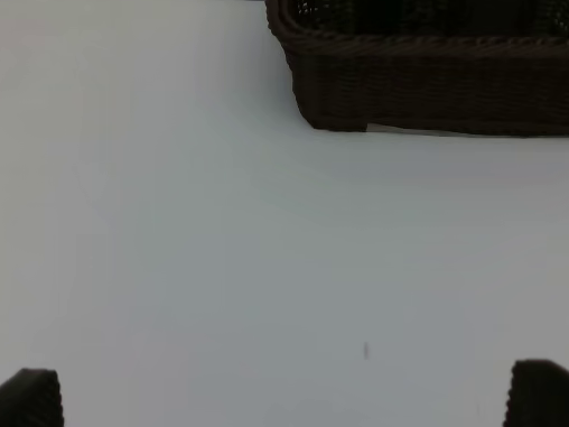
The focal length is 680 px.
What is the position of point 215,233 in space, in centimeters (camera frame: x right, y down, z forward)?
(-4.8, 1.4, 47.1)

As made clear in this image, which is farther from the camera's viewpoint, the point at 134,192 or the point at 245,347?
the point at 134,192

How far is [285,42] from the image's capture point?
46.8cm

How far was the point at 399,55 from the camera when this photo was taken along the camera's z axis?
459 millimetres

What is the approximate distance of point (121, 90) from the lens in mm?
561

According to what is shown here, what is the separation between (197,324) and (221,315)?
1.6 cm

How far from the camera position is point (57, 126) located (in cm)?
53.1

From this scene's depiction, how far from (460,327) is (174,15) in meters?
0.387

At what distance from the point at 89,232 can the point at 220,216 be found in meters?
0.091

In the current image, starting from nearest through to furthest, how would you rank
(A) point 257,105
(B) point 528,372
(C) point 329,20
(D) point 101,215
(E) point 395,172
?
(B) point 528,372
(D) point 101,215
(E) point 395,172
(A) point 257,105
(C) point 329,20

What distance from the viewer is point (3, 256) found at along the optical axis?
44.9 centimetres

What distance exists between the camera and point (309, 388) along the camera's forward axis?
401mm

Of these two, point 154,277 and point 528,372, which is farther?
point 154,277

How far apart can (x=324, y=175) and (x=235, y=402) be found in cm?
19.2

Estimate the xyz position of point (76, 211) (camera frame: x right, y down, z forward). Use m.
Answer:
(-0.147, -0.002, 0.477)

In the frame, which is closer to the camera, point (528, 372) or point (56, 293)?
point (528, 372)

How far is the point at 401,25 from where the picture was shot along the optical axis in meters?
0.547

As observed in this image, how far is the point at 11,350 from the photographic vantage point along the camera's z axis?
0.406 metres

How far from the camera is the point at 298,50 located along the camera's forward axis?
467 millimetres

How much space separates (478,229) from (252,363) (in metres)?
0.191

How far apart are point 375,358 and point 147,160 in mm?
226

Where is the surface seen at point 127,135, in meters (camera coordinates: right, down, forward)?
(-0.123, -0.061, 0.528)

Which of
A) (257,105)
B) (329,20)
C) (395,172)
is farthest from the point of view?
(329,20)
